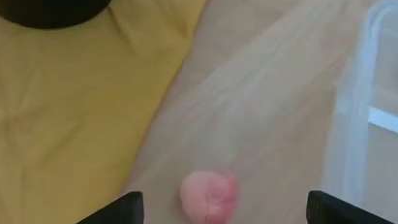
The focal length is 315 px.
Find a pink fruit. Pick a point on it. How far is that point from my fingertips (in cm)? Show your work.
Where the fingertips would meet: at (229, 208), depth ≈ 11.0 cm
Pink fruit: at (209, 198), depth ≈ 15.3 cm
Ahead = object depth − fingertip depth = 15.3 − 11.0 = 4.3 cm
Right of the fingertips ≈ -0.5 cm
Down from the fingertips ≈ 0.3 cm
Distance = √(ahead² + right² + down²) = √(4.3² + (-0.5)² + 0.3²) = 4.3 cm
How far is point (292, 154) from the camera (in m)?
0.181
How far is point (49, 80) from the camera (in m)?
0.167
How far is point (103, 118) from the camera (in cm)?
16.4
